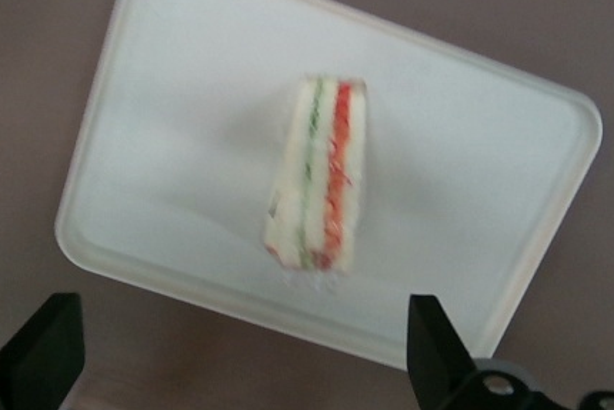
left or right of the gripper, the sandwich?
(A) left (B) right

B

How far forward until the jaws are level with the sandwich?
(A) 2.2 in (B) 4.4 in (C) 1.2 in (D) 8.4 in

D

